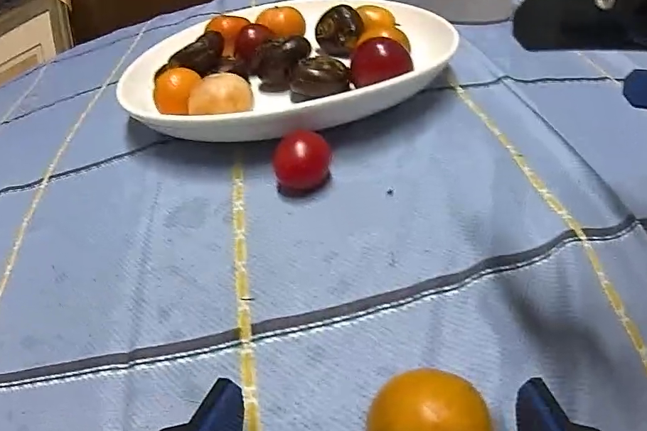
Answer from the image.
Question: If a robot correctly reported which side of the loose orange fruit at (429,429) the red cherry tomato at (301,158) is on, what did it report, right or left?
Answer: left

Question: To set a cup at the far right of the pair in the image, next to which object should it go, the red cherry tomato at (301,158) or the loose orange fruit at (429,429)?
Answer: the loose orange fruit

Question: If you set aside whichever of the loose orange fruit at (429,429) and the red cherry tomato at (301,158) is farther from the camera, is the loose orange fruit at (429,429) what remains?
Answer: yes

